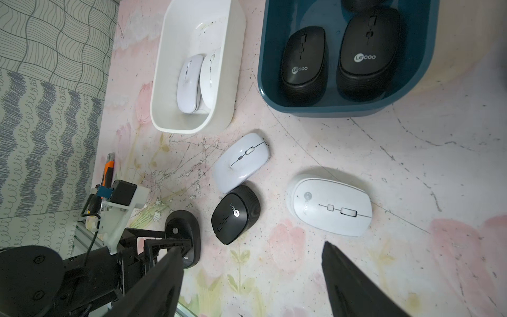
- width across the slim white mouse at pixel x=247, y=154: 5.6 centimetres
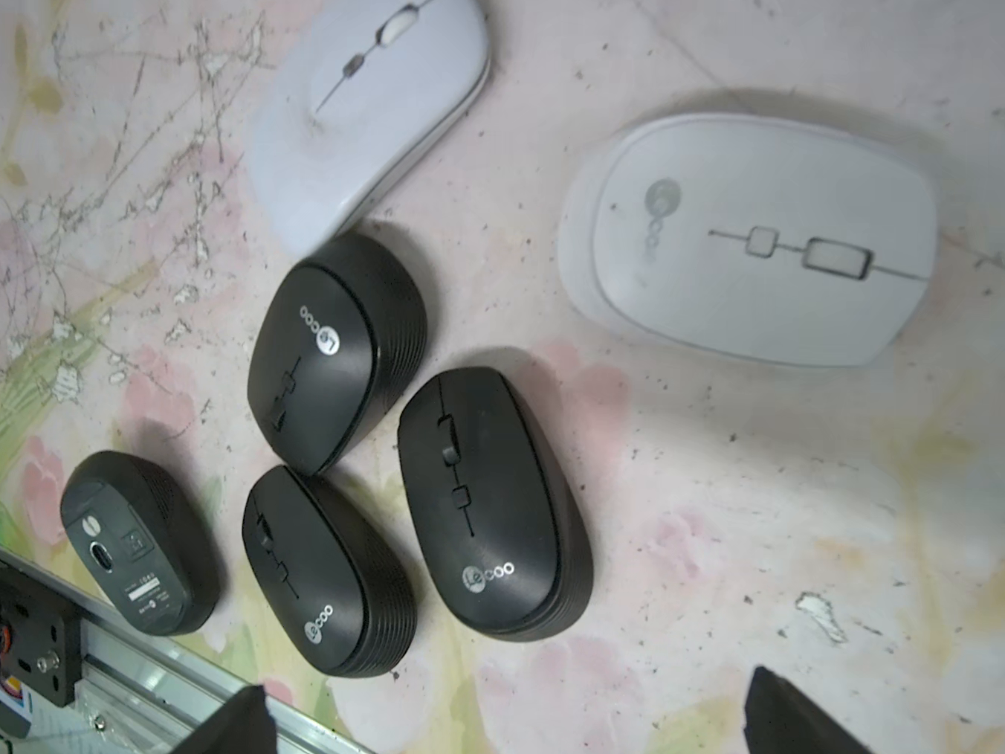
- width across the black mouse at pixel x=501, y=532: 5.8 centimetres
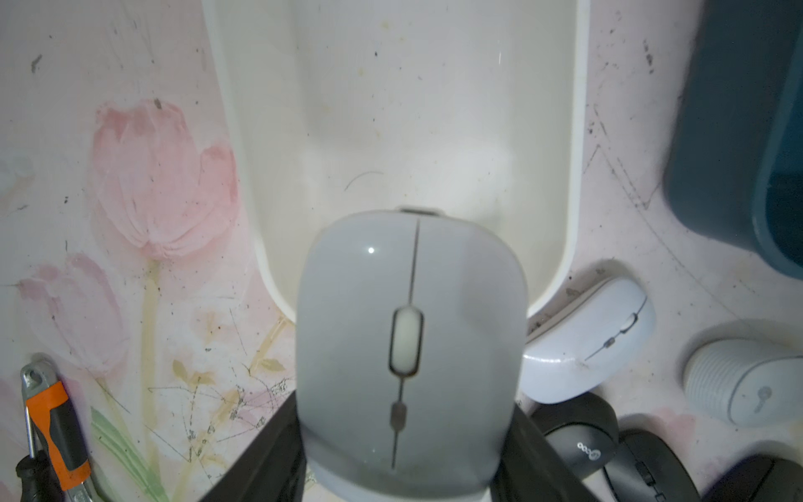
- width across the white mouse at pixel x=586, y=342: 5.5 centimetres
